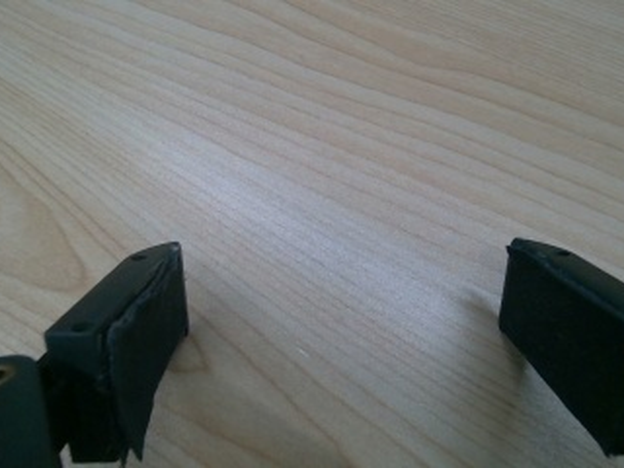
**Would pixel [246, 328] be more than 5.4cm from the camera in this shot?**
yep

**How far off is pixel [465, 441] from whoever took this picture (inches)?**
Depth: 3.8in.

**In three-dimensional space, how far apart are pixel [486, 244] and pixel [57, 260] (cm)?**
Roughly 11.8cm.

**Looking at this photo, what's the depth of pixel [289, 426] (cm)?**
Roughly 9.7cm.

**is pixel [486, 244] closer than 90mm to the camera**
nope

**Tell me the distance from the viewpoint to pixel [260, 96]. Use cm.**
The depth is 14.4cm.

